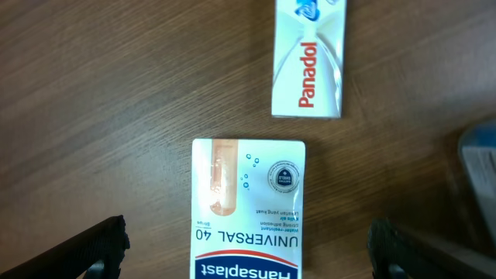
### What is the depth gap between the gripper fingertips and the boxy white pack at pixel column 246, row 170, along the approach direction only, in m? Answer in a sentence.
The approach-axis offset between the TCP and the boxy white pack at pixel column 246, row 170 is 0.078 meters.

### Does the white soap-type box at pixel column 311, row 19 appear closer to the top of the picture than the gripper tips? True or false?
True.

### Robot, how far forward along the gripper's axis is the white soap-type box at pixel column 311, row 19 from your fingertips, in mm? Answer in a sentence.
Projected onto the approach axis, the distance from the fingertips to the white soap-type box at pixel column 311, row 19 comes to 131 millimeters.

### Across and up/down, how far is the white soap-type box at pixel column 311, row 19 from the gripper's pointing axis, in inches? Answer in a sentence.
The sideways and vertical offset from the gripper's axis to the white soap-type box at pixel column 311, row 19 is 1.8 inches to the right and 2.8 inches up.

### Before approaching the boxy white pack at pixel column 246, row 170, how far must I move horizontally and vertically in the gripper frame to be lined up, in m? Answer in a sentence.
In the gripper's frame, pointing the fingers straight at the boxy white pack at pixel column 246, row 170 calls for a shift of 0.001 meters to the left and 0.024 meters down.

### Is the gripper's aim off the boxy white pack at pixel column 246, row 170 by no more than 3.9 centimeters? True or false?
true

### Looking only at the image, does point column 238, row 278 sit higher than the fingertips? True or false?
False.

